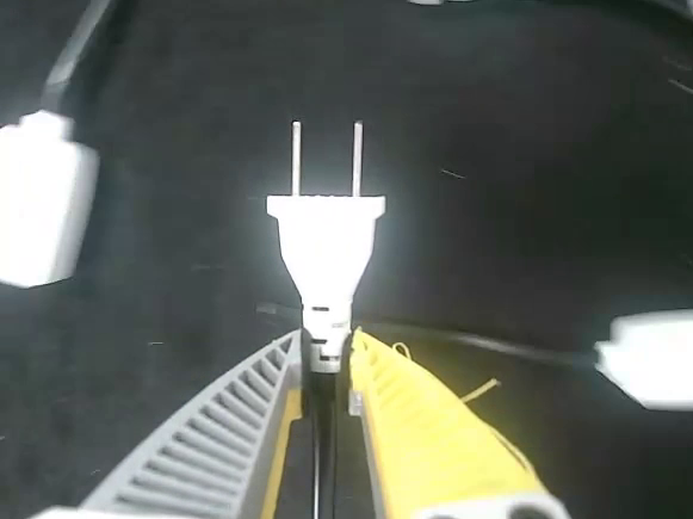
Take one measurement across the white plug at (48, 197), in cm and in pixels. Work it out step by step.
Actual size ≈ 6.1 cm
Edges: (48, 112), (48, 282)
Apparent size = 282 - 112 = 170 px
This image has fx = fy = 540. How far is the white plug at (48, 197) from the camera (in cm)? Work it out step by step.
Depth = focal length * actual size / apparent size = 540 * 6.1 / 170 = 19.4 cm
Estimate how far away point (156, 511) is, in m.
0.076
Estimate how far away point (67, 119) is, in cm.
19.7
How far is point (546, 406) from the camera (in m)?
0.212
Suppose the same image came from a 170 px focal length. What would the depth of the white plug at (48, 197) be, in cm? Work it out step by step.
Depth = focal length * actual size / apparent size = 170 * 6.1 / 170 = 6.1 cm
